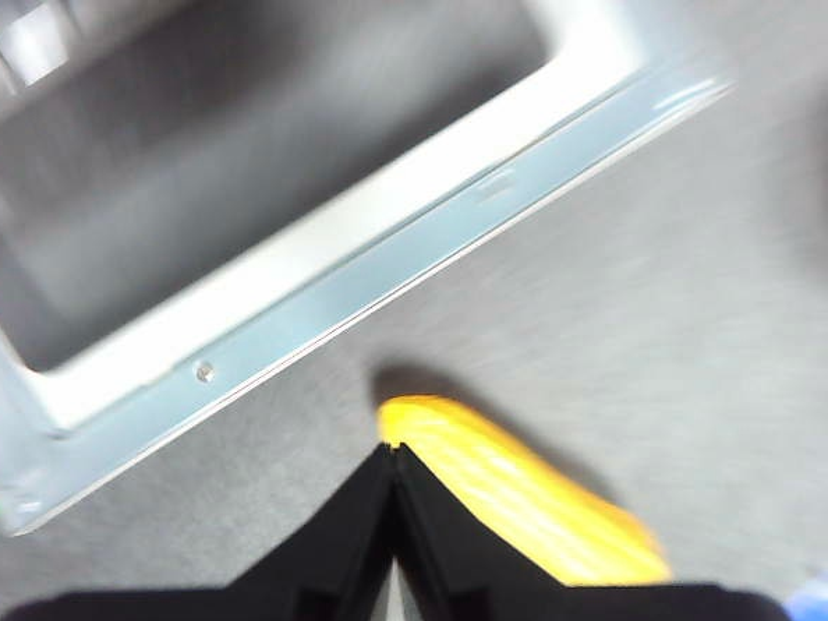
how far left right up down to get on the corn at (522, 489)
Use centimetres.
Getting the TCP in line with the corn at (522, 489) takes 4.9 centimeters to the right and 7.0 centimeters down.
Along the approach axis only, how far from the fingertips to the corn at (522, 489)? Use centimetres.
The forward offset of the corn at (522, 489) from the gripper's fingertips along the approach axis is 10.3 centimeters.
